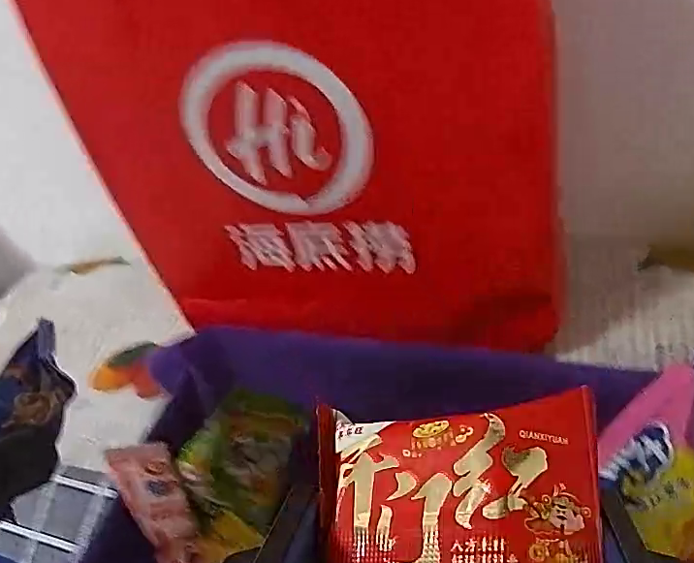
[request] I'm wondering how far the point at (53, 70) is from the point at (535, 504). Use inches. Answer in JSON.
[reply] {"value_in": 10.8}
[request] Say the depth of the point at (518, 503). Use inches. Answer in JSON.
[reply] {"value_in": 3.6}
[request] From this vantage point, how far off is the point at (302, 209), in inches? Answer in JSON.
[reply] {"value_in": 10.8}
